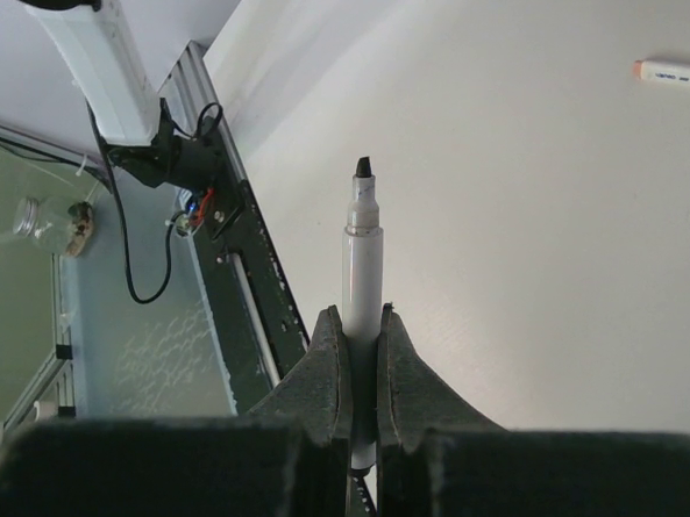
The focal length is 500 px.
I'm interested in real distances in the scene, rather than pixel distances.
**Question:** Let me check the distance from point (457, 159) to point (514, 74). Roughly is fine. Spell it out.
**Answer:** eight centimetres

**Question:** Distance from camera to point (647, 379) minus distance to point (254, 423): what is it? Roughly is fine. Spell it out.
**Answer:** twenty-five centimetres

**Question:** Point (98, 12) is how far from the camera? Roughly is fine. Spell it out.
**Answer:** forty centimetres

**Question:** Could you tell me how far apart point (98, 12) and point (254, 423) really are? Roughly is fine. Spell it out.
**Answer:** forty-five centimetres

